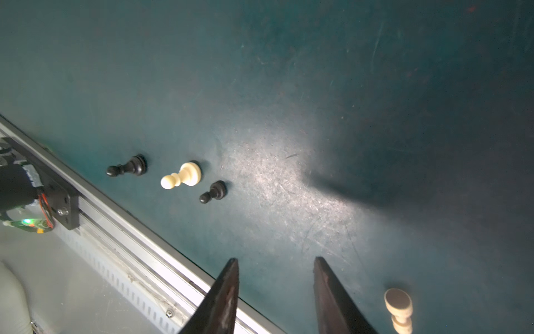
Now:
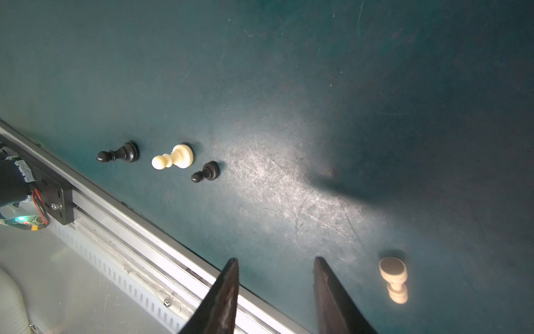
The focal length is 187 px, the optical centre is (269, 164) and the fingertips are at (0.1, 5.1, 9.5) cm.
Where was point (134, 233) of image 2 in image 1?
[138, 243]
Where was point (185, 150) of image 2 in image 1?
[194, 169]
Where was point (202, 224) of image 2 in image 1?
[207, 241]
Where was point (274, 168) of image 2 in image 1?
[282, 192]
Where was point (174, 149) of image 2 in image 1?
[182, 167]
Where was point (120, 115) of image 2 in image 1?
[130, 129]
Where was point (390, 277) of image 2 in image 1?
[395, 311]
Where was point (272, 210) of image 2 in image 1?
[279, 233]
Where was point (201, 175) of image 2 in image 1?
[209, 195]
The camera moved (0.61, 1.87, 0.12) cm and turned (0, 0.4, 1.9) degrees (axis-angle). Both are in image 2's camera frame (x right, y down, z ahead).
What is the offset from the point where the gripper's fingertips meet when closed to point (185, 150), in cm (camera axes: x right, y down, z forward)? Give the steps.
Match in image 1: (194, 169)
Lens distortion: small, but non-square pixels can throw off triangulation
Depth ≈ 17.6 cm
Right of the camera = (x - centre x) * depth / focal length = (185 - 269) * 17.6 / 187 = -7.9 cm
Down from the camera = (y - centre y) * depth / focal length = (150 - 164) * 17.6 / 187 = -1.3 cm
Offset = (right, down, depth) - fingertips = (-7.9, -1.3, 17.6) - (0.1, 5.1, 9.5) = (-8.0, -6.4, 8.1) cm
Is that point where the fingertips would close? no
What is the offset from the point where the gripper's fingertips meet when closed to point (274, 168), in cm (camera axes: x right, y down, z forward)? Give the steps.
Match in image 1: (282, 192)
Lens distortion: small, but non-square pixels can throw off triangulation
Depth ≈ 15.5 cm
Right of the camera = (x - centre x) * depth / focal length = (274 - 269) * 15.5 / 187 = 0.4 cm
Down from the camera = (y - centre y) * depth / focal length = (168 - 164) * 15.5 / 187 = 0.3 cm
Offset = (right, down, depth) - fingertips = (0.4, 0.3, 15.5) - (0.1, 5.1, 9.5) = (0.3, -4.8, 6.0) cm
Is that point where the fingertips would close? no
